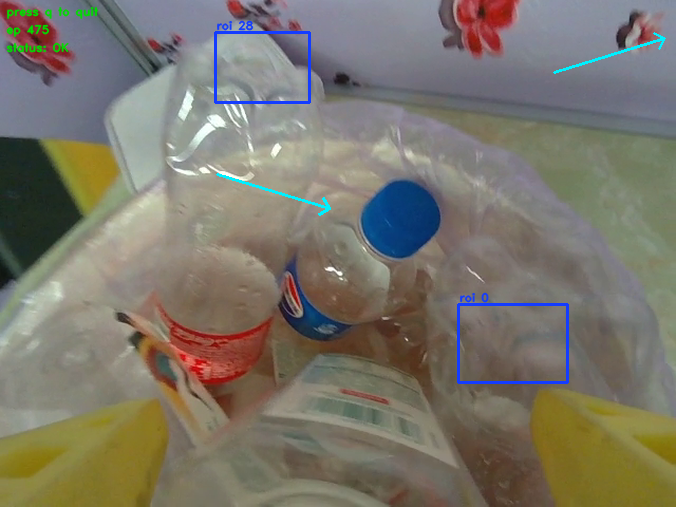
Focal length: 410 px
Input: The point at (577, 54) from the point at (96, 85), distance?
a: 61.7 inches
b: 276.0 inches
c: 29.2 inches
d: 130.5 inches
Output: c
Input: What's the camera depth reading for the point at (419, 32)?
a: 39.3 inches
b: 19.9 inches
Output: b
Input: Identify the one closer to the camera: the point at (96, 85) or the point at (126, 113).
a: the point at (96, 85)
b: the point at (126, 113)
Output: b
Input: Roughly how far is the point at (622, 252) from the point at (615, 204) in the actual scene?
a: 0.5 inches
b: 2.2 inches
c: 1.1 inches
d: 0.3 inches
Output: b
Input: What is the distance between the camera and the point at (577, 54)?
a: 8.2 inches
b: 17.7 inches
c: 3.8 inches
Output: b
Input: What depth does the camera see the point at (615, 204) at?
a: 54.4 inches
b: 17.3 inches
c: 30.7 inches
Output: b
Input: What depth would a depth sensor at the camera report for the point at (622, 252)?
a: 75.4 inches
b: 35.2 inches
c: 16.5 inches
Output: c
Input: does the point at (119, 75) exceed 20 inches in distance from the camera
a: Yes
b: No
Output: a
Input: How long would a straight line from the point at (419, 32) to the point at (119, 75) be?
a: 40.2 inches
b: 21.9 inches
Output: b
